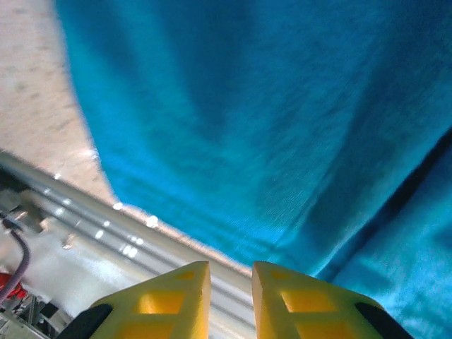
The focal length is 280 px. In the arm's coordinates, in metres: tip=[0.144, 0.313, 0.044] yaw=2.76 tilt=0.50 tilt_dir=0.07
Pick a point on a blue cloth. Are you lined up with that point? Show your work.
Blue cloth: pixel (264, 125)
Going straight down, the gripper lands at: (256, 228)
Gap right in the picture ~ 0.000 m
Gap up in the picture ~ 0.045 m
Picture right, in the arm's axes = (cos(yaw), sin(yaw)) = (cos(2.76), sin(2.76)) = (-0.928, 0.372)
Picture up, in the arm's axes = (-sin(yaw), cos(yaw)) = (-0.372, -0.928)
Move = gap right * picture right + gap up * picture up = 0.000 * (-0.928, 0.372) + 0.045 * (-0.372, -0.928) = (-0.017, -0.042) m
New position = tip + move = (0.144, 0.313) + (-0.017, -0.042) = (0.127, 0.271) m
Distance to move = sqrt((-0.017)**2 + (-0.042)**2) = 0.045 m
Lined up (within 0.02 m)? 0.045 >= 0.02, so no
